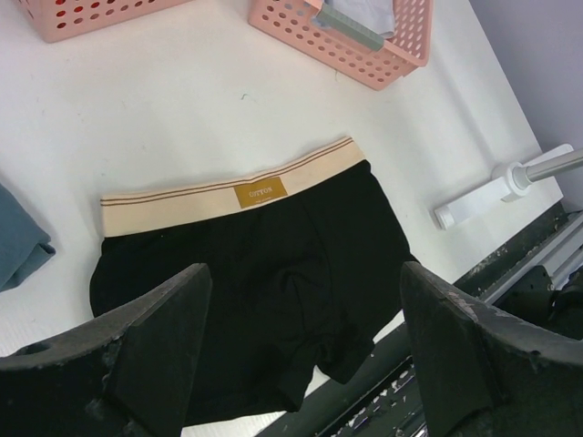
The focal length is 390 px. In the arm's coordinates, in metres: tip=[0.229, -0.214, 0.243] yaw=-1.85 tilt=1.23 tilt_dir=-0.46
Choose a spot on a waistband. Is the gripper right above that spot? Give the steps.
Waistband: at (151, 209)
Going straight down, the gripper lands at: (189, 310)
Offset right in the image ≈ -0.041 m
Offset up in the image ≈ 0.087 m
Image right, in the arm's axes = (cos(yaw), sin(yaw)) = (cos(-1.85), sin(-1.85)) = (-0.276, -0.961)
Image up, in the arm's axes = (-sin(yaw), cos(yaw)) = (0.961, -0.276)
Move = offset right × image right + offset up × image up = -0.041 × (-0.276, -0.961) + 0.087 × (0.961, -0.276) = (0.095, 0.015) m
Target = tip + move = (0.229, -0.214) + (0.095, 0.015) = (0.324, -0.199) m
Length of the move = √(0.095² + 0.015²) = 0.096 m
Lined up (within 0.02 m)? 0.096 ≥ 0.02, so no
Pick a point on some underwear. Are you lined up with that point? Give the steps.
Underwear: at (291, 229)
Going straight down, the gripper lands at: (189, 310)
Offset right in the image ≈ 0.095 m
Offset up in the image ≈ 0.085 m
Image right, in the arm's axes = (cos(yaw), sin(yaw)) = (cos(-1.85), sin(-1.85)) = (-0.276, -0.961)
Image up, in the arm's axes = (-sin(yaw), cos(yaw)) = (0.961, -0.276)
Move = offset right × image right + offset up × image up = 0.095 × (-0.276, -0.961) + 0.085 × (0.961, -0.276) = (0.055, -0.115) m
Target = tip + move = (0.229, -0.214) + (0.055, -0.115) = (0.284, -0.329) m
Length of the move = √(0.055² + (-0.115)²) = 0.127 m
Lined up (within 0.02 m)? 0.127 ≥ 0.02, so no
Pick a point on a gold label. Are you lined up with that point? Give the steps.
Gold label: at (259, 191)
Going straight down, the gripper lands at: (189, 310)
Offset right in the image ≈ 0.060 m
Offset up in the image ≈ 0.121 m
Image right, in the arm's axes = (cos(yaw), sin(yaw)) = (cos(-1.85), sin(-1.85)) = (-0.276, -0.961)
Image up, in the arm's axes = (-sin(yaw), cos(yaw)) = (0.961, -0.276)
Move = offset right × image right + offset up × image up = 0.060 × (-0.276, -0.961) + 0.121 × (0.961, -0.276) = (0.100, -0.091) m
Target = tip + move = (0.229, -0.214) + (0.100, -0.091) = (0.329, -0.305) m
Length of the move = √(0.100² + (-0.091)²) = 0.135 m
Lined up (within 0.02 m)? 0.135 ≥ 0.02, so no
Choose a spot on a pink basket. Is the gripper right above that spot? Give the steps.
Pink basket: at (374, 59)
Going straight down, the gripper lands at: (189, 310)
Offset right in the image ≈ 0.180 m
Offset up in the image ≈ 0.292 m
Image right, in the arm's axes = (cos(yaw), sin(yaw)) = (cos(-1.85), sin(-1.85)) = (-0.276, -0.961)
Image up, in the arm's axes = (-sin(yaw), cos(yaw)) = (0.961, -0.276)
Move = offset right × image right + offset up × image up = 0.180 × (-0.276, -0.961) + 0.292 × (0.961, -0.276) = (0.231, -0.254) m
Target = tip + move = (0.229, -0.214) + (0.231, -0.254) = (0.460, -0.468) m
Length of the move = √(0.231² + (-0.254)²) = 0.343 m
Lined up (within 0.02 m)? 0.343 ≥ 0.02, so no
